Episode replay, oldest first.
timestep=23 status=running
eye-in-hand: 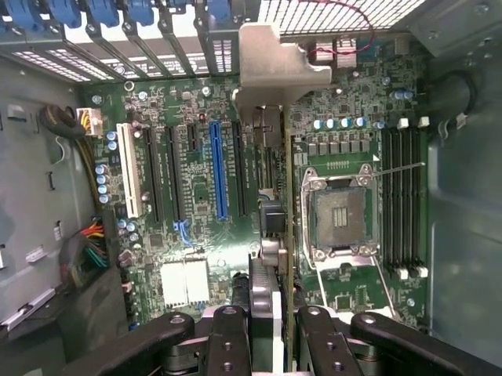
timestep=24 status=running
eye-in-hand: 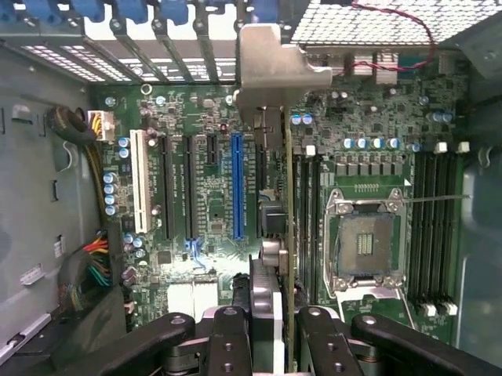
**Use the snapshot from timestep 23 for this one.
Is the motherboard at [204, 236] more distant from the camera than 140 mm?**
Yes.

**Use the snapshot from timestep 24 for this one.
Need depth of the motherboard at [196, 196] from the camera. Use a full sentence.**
Measured from the camera, the motherboard at [196, 196] is 270 mm away.

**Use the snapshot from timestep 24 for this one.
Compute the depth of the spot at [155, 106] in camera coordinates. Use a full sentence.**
Seen from the camera, the spot at [155, 106] lies at a depth of 261 mm.

